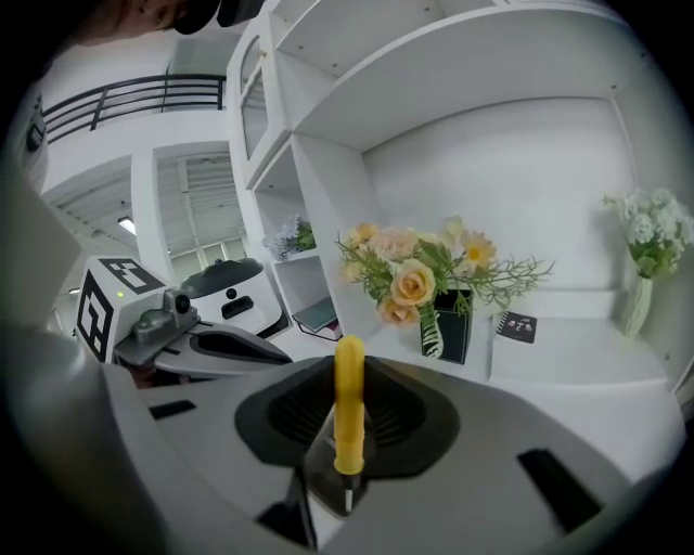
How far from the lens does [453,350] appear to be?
0.259 m

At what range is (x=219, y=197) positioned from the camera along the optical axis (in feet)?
8.992

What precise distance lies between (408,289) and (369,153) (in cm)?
47.4

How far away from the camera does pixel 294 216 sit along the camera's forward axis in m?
0.441

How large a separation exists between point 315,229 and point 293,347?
1.140ft

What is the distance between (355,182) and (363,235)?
23.8cm

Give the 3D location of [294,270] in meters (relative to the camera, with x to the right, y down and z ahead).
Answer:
(-0.193, -0.024, 0.556)

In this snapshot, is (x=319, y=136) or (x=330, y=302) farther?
(x=330, y=302)

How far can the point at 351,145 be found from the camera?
37.1 cm

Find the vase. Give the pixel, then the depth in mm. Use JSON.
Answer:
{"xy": [457, 324], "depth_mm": 242}

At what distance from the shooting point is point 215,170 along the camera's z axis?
1825 mm

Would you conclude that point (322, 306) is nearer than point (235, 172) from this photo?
Yes

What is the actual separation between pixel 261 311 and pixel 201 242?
15.360 ft

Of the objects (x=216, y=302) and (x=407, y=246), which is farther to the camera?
(x=216, y=302)

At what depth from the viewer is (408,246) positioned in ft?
0.590

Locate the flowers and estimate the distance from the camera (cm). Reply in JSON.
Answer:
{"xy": [412, 280], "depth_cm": 13.5}

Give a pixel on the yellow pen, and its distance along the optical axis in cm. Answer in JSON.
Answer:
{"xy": [349, 389], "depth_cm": 9.6}

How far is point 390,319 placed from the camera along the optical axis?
16.3 cm

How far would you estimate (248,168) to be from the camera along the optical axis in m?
0.392

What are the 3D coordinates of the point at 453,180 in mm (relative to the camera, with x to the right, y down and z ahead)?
(246, -230, 317)
